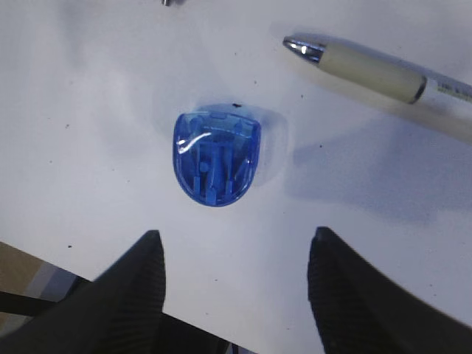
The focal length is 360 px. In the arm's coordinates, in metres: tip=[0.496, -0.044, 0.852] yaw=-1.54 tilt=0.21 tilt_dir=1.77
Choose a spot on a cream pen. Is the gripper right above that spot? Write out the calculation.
Cream pen: pixel (369, 70)
Going straight down, the gripper lands at: (250, 182)
Gap right in the image ≈ 0.042 m
Gap up in the image ≈ 0.047 m
Image right, in the arm's axes = (cos(yaw), sin(yaw)) = (cos(-1.54), sin(-1.54)) = (0.031, -1.000)
Image up, in the arm's axes = (-sin(yaw), cos(yaw)) = (1.000, 0.031)
Move = gap right * image right + gap up * image up = 0.042 * (0.031, -1.000) + 0.047 * (1.000, 0.031) = (0.048, -0.041) m
New position = tip + move = (0.496, -0.044) + (0.048, -0.041) = (0.544, -0.085) m
Distance to move = sqrt(0.048^2 + (-0.041)^2) = 0.063 m
Lined up (within 0.02 m)? 0.063 >= 0.02, so no
